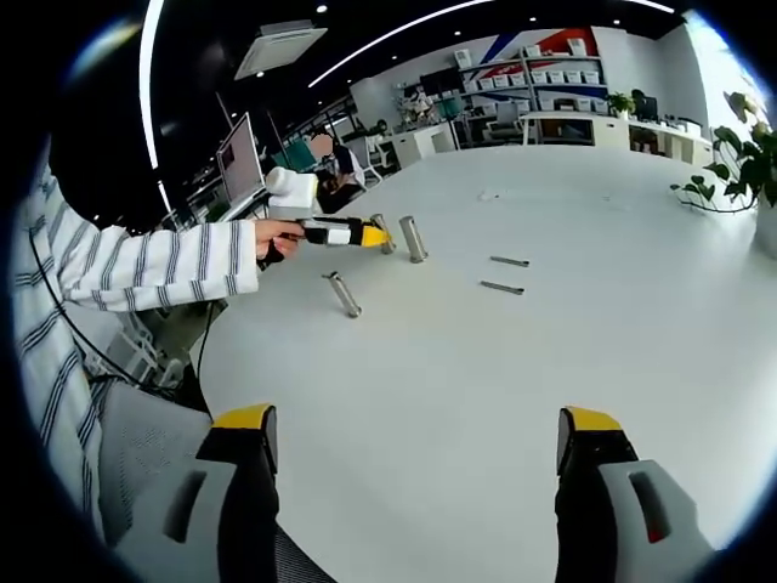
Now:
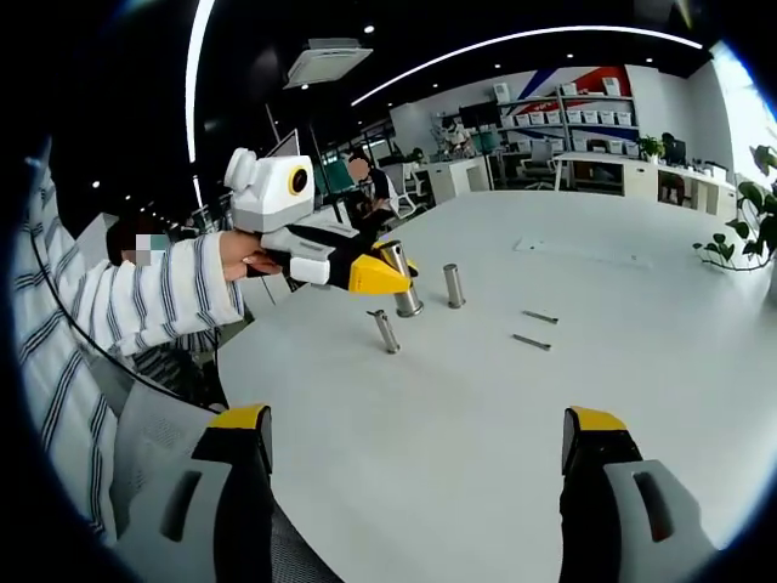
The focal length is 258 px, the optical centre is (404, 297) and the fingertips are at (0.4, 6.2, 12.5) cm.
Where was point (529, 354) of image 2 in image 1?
[499, 300]
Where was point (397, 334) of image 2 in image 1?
[356, 296]
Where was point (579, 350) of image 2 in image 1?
[556, 293]
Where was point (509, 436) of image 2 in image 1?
[483, 396]
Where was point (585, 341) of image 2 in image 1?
[562, 283]
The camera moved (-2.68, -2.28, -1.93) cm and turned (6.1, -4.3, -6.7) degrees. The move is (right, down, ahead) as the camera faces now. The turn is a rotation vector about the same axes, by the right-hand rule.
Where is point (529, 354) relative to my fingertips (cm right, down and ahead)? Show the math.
Same point in image 1: (499, 300)
Lens distortion: too large to triangulate
Depth ~ 26.9 cm
Right of the camera ~ 14.4 cm
Down from the camera ~ 6.6 cm
Offset = (right, down, depth) - fingertips = (14.4, 6.6, 26.9) - (0.4, 6.2, 12.5) = (14.0, 0.4, 14.4) cm
Would closing now pinch that exact spot? no
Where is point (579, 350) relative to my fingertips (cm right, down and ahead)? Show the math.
Same point in image 1: (556, 293)
Lens distortion: too large to triangulate
Depth ~ 24.4 cm
Right of the camera ~ 20.2 cm
Down from the camera ~ 6.1 cm
Offset = (right, down, depth) - fingertips = (20.2, 6.1, 24.4) - (0.4, 6.2, 12.5) = (19.8, -0.1, 11.9) cm
Would closing now pinch that exact spot? no
